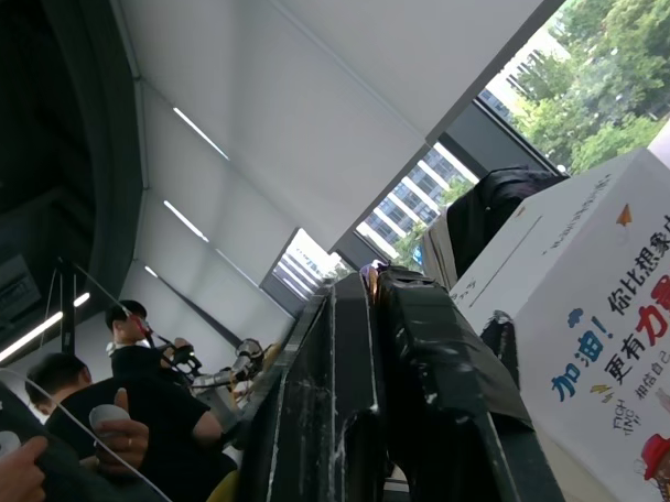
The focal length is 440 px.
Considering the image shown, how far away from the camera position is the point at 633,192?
232 millimetres

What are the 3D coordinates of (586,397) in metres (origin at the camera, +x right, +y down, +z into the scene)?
(0.116, 0.068, 0.201)

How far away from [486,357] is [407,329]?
12 millimetres

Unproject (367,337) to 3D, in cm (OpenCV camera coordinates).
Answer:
(0.5, 1.4, 6.8)

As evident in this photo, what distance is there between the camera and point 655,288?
0.715ft

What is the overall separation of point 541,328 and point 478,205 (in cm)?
87.7

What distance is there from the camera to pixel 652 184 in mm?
235

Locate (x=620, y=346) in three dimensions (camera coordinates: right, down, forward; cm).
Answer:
(13.6, 4.6, 20.9)

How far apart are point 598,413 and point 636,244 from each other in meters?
0.089

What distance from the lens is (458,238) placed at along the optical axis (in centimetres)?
108.1

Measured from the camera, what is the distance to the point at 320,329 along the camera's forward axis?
0.232 feet

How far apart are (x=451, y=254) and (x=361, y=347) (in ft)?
3.526

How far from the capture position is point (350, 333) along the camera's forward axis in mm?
68

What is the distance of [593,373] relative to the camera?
0.671 feet

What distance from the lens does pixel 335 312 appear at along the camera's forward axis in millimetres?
72

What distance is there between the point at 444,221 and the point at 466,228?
6.5 cm

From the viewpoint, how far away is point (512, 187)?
1008 mm

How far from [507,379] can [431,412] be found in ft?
0.046
